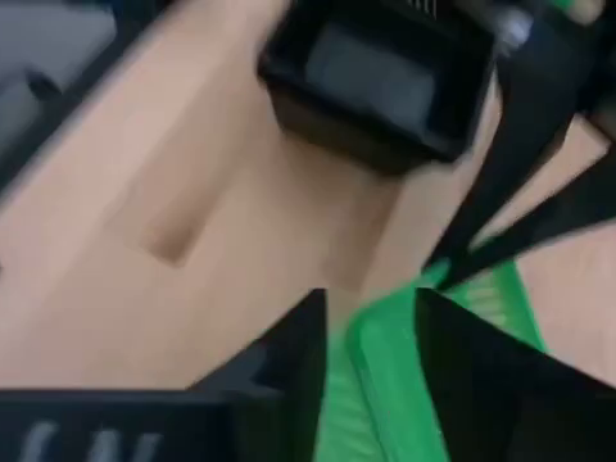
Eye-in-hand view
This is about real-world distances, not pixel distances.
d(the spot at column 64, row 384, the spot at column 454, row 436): 18.2 cm.
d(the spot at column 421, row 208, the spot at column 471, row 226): 10.9 cm.
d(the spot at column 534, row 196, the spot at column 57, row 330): 28.8 cm.
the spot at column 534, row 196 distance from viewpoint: 27.1 cm.
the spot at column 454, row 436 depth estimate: 7.8 cm.
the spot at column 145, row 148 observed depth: 23.8 cm.
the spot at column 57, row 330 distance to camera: 20.0 cm.
